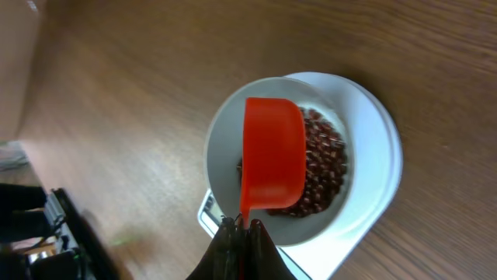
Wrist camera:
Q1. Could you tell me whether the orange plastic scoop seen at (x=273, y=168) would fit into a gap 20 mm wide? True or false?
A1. False

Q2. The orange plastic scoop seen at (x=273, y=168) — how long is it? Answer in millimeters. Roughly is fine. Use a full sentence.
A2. A ruler laid along the orange plastic scoop seen at (x=273, y=168) would read about 58 mm.

